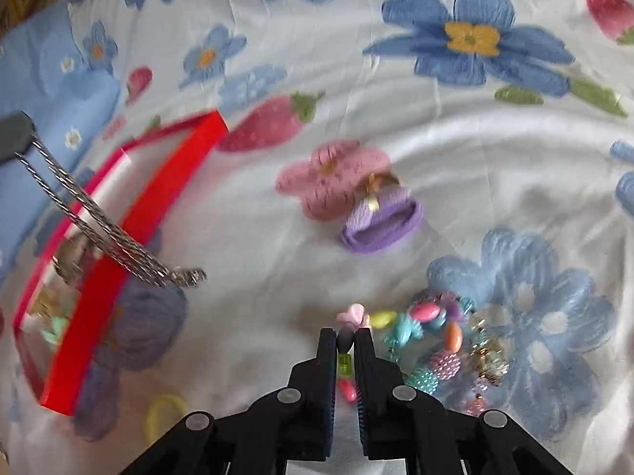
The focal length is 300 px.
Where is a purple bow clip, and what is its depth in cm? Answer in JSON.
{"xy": [369, 230], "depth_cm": 16.7}
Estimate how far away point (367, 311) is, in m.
0.144
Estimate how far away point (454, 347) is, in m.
0.123
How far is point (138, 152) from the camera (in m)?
0.314
